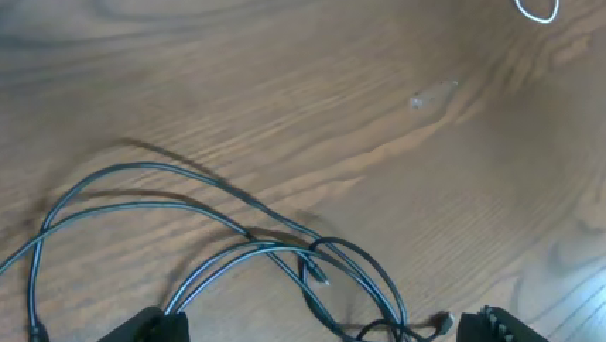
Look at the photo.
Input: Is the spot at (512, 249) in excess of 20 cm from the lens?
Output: Yes.
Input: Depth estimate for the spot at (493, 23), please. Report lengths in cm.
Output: ~60.4 cm.
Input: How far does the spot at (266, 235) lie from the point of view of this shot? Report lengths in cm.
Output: ~40.4 cm.
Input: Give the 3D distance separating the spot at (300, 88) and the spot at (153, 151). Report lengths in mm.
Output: ~157 mm.
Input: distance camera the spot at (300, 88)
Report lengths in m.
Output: ~0.461 m.
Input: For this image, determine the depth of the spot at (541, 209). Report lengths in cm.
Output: ~53.6 cm.
